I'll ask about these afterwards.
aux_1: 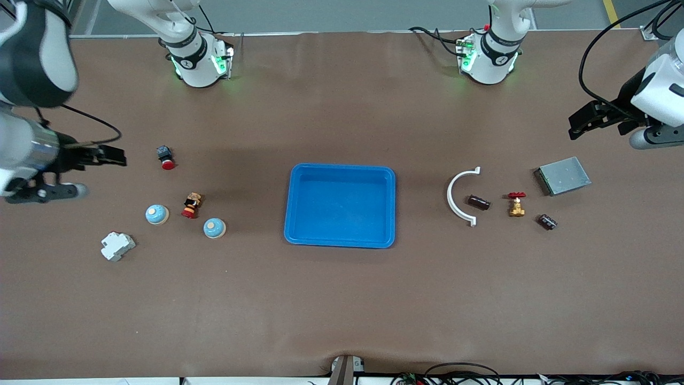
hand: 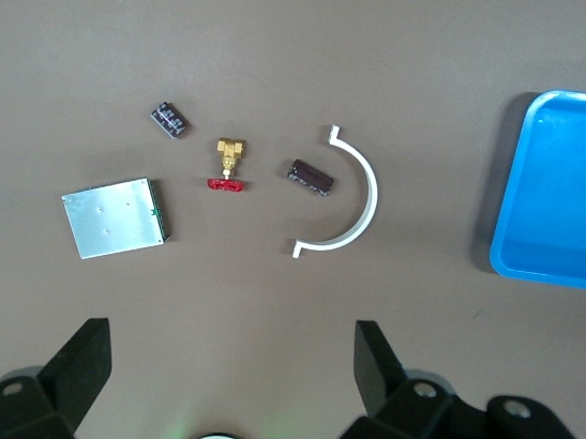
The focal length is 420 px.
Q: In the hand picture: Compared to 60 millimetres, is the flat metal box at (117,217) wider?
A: yes
